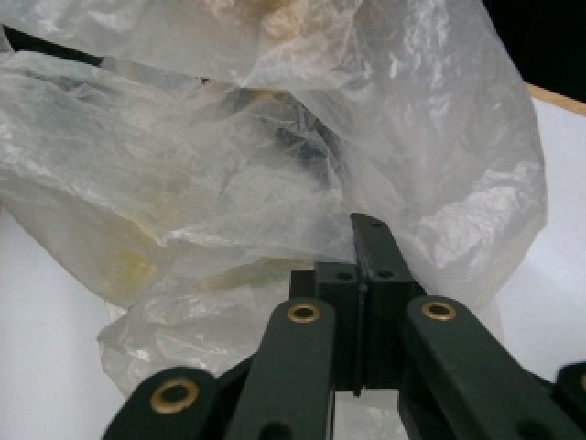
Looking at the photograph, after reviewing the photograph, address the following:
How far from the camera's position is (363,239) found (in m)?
0.097

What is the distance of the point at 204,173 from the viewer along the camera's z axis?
0.574 ft

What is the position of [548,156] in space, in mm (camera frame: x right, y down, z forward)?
(219, -54, 327)

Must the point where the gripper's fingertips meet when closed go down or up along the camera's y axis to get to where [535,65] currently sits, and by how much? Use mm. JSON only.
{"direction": "up", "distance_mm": 538}

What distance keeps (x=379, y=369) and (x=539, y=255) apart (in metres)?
0.221

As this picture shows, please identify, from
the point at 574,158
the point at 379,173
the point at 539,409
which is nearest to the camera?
the point at 539,409

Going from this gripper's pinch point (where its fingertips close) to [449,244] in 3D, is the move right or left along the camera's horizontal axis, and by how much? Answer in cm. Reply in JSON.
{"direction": "right", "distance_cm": 4.0}

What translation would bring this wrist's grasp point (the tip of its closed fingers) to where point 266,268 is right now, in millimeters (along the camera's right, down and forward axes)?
(-24, 11, 33)

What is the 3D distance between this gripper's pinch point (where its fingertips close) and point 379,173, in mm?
54

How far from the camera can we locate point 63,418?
0.200 m

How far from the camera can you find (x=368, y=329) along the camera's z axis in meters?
0.079

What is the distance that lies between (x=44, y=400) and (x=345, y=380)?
0.197 metres

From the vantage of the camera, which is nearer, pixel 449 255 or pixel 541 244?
pixel 449 255

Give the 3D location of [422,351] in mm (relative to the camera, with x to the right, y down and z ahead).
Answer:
(21, 21, 64)

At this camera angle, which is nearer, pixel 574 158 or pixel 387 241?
pixel 387 241

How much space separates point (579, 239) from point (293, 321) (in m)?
0.267

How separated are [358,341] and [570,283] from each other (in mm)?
214

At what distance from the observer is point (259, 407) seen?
0.051 metres

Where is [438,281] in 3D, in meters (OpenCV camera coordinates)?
(0.048, 0.020, 0.129)

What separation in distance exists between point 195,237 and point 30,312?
0.560ft

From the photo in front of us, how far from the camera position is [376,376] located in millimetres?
81

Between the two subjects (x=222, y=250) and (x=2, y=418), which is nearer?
(x=222, y=250)

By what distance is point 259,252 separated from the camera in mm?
138

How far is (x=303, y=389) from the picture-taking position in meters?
0.053

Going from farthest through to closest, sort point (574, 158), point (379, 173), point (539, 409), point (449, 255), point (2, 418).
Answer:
point (574, 158)
point (2, 418)
point (379, 173)
point (449, 255)
point (539, 409)

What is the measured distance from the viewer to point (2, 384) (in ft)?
0.718
